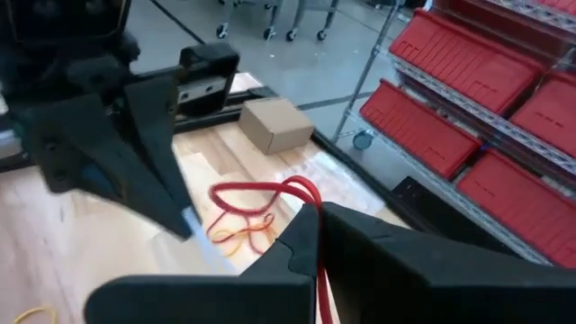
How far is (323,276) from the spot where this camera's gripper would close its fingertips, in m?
0.026

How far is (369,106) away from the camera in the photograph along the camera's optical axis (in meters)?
1.498

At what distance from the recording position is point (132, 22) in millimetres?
2559

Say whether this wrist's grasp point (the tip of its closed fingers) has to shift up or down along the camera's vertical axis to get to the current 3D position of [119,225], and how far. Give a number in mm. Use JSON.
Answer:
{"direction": "down", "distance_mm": 60}

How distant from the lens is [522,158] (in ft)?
3.689

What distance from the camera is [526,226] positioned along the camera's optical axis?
110.3cm

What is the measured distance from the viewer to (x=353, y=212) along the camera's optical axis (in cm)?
8.9

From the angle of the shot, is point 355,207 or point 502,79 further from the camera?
point 502,79

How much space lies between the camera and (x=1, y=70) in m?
0.128

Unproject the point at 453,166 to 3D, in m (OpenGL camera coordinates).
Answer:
(0.711, -0.012, -1.258)

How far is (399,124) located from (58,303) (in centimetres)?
139.0

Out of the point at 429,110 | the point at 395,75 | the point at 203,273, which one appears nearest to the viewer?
the point at 203,273

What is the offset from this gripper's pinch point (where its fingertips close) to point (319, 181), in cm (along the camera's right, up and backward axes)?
(4.5, -1.4, -42.4)

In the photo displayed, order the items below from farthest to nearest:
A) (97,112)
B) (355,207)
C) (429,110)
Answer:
1. (429,110)
2. (355,207)
3. (97,112)

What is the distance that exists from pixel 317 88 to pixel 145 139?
2.532 meters

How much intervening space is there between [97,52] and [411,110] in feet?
4.665

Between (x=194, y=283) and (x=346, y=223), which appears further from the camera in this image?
(x=346, y=223)

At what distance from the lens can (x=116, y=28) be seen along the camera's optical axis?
0.147 metres

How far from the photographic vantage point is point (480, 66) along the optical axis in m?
1.118

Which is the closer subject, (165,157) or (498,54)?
(165,157)

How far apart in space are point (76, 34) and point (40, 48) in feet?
0.052

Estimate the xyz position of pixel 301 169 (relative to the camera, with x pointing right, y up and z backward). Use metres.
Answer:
(0.023, -0.012, -0.544)

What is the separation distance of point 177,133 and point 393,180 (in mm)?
1556

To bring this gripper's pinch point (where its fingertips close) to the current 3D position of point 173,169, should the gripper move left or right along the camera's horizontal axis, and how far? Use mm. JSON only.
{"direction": "left", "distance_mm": 69}

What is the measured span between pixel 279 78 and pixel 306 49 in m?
0.951

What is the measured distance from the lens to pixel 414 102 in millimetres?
1371

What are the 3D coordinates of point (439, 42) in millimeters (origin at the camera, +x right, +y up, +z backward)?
(627, 503, -1205)
